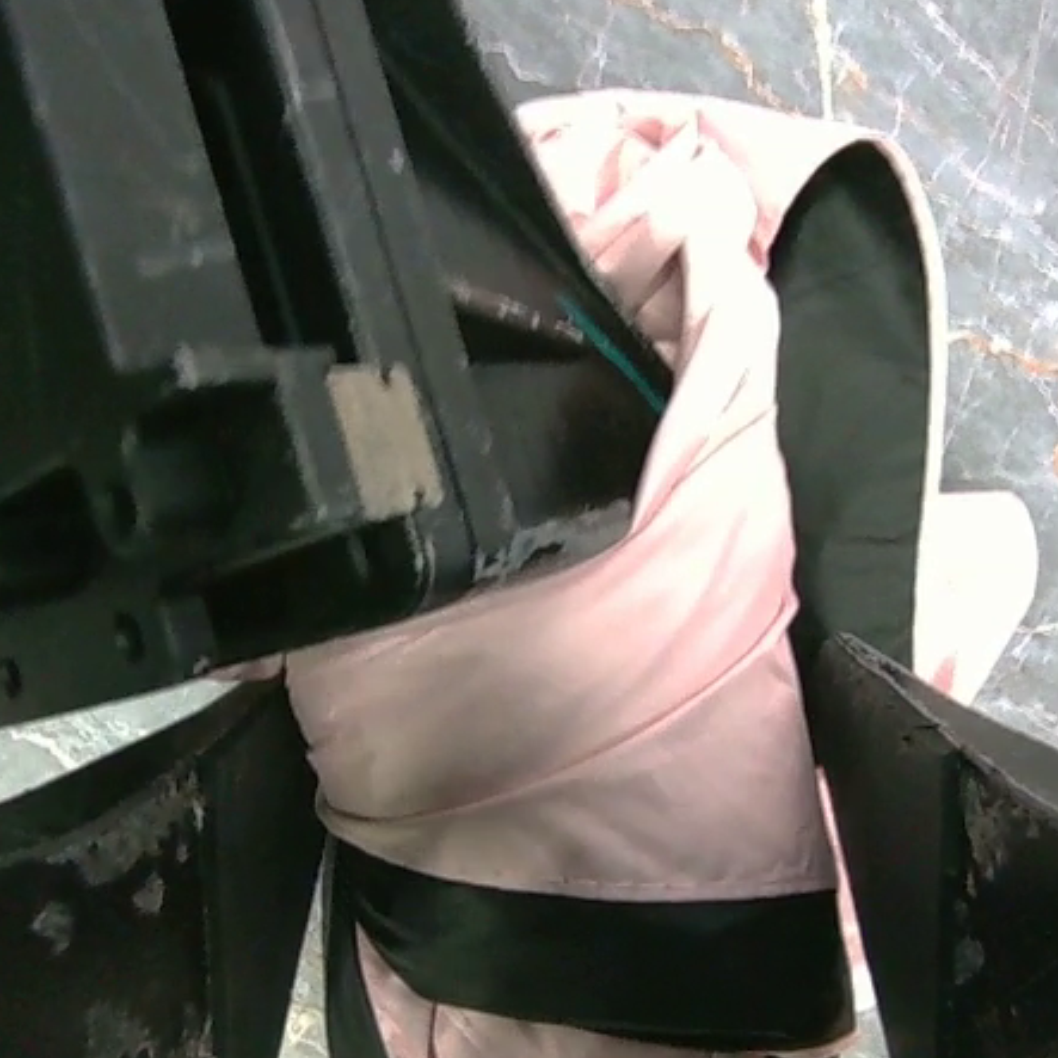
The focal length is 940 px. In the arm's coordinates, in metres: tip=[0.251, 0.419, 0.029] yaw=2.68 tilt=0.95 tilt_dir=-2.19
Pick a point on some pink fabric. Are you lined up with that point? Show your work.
Pink fabric: pixel (586, 732)
Spot straight below the gripper: (577, 653)
Error right in the picture ≈ -0.008 m
Error up in the picture ≈ -0.006 m
Picture right, in the arm's axes = (cos(yaw), sin(yaw)) = (cos(2.68), sin(2.68)) = (-0.895, 0.445)
Picture up, in the arm's axes = (-sin(yaw), cos(yaw)) = (-0.445, -0.895)
Move = error right × picture right + error up × picture up = -0.008 × (-0.895, 0.445) + (-0.006) × (-0.445, -0.895) = (0.010, 0.002) m
Target = tip + move = (0.251, 0.419) + (0.010, 0.002) = (0.261, 0.421) m
Distance to move = √(0.010² + 0.002²) = 0.010 m
Lined up (within 0.02 m)? 0.010 < 0.02, so yes
